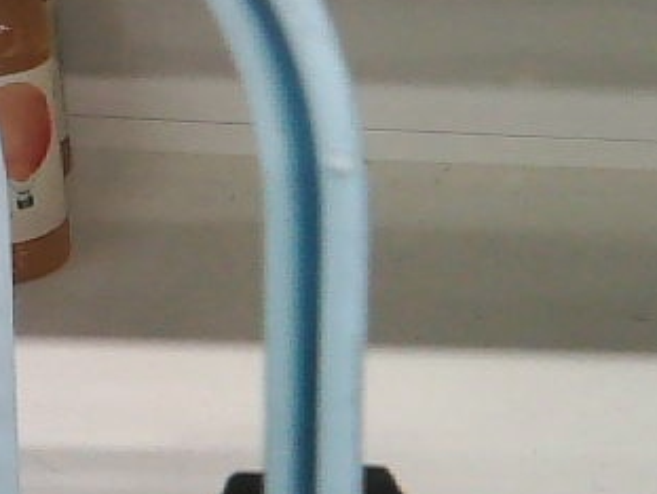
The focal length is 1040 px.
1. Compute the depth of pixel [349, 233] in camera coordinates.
Around 94 millimetres.
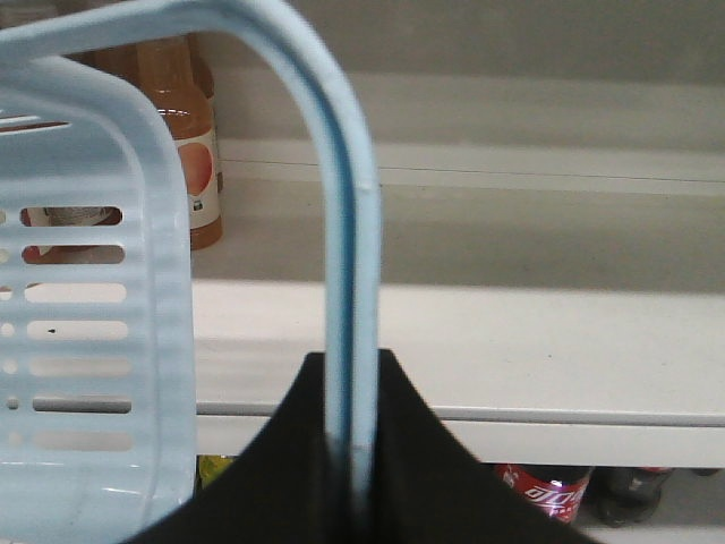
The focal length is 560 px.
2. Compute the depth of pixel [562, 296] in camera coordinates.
Around 483 millimetres.
